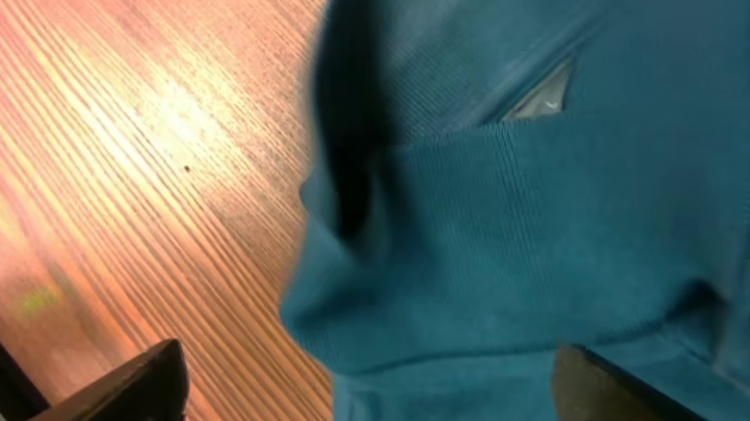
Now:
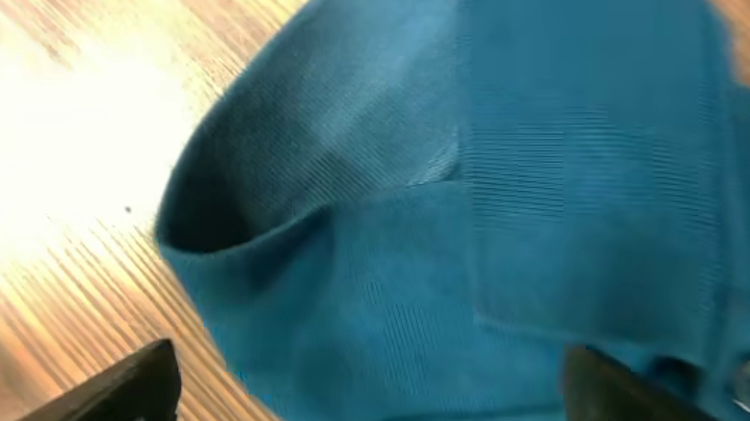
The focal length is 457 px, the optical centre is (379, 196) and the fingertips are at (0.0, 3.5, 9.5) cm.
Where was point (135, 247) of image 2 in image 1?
[192, 204]
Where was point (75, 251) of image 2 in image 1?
[140, 208]
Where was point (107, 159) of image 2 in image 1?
[170, 121]
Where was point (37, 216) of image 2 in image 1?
[109, 175]
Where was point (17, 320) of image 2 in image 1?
[90, 270]
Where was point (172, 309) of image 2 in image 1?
[223, 262]
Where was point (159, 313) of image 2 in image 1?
[212, 266]
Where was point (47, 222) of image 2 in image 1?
[117, 180]
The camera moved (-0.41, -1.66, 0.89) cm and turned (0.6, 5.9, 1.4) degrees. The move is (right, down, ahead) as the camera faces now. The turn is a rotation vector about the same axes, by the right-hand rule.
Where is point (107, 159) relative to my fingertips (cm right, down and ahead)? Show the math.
Same point in image 1: (170, 121)
Lens distortion: small
With the camera's turn undone = (170, 121) rotated by (-0.6, -5.9, -1.4) degrees = (109, 128)
Shift in y = 128 - 159 = -31 px
Pixels from centre = 128 - 196 = -68 px
Depth = (focal length * move down - pixels from centre * move ahead) / shift = (457 * (-1.66) - (-68) * 0.89) / (-31) = (-758.62 - (-60.52)) / (-31) = -698.1 / (-31) = 22.5 cm
Right of the camera = (x - centre x) * depth / focal length = (107 - 379) * 22.5 / 457 = -13.4 cm
Down from the camera = (y - centre y) * depth / focal length = (159 - 196) * 22.5 / 457 = -1.8 cm
Offset = (right, down, depth) - fingertips = (-13.4, -1.8, 22.5) - (0.0, 3.5, 9.5) = (-13.4, -5.3, 13.0) cm
Would the fingertips close on that exact spot? no
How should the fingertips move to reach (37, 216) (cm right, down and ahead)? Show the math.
Same point in image 1: (109, 175)
Lens distortion: small
With the camera's turn undone = (109, 175) rotated by (-0.6, -5.9, -1.4) degrees = (41, 186)
Shift in y = 186 - 216 = -30 px
Pixels from centre = 186 - 196 = -10 px
Depth = (focal length * move down - pixels from centre * move ahead) / shift = (457 * (-1.66) - (-10) * 0.89) / (-30) = (-758.62 - (-8.9)) / (-30) = -749.72 / (-30) = 25.0 cm
Right of the camera ~ -18.9 cm
Down from the camera ~ 1.1 cm
Offset = (right, down, depth) - fingertips = (-18.9, 1.1, 25.0) - (0.0, 3.5, 9.5) = (-18.9, -2.4, 15.5) cm
Would the fingertips close on that exact spot? no
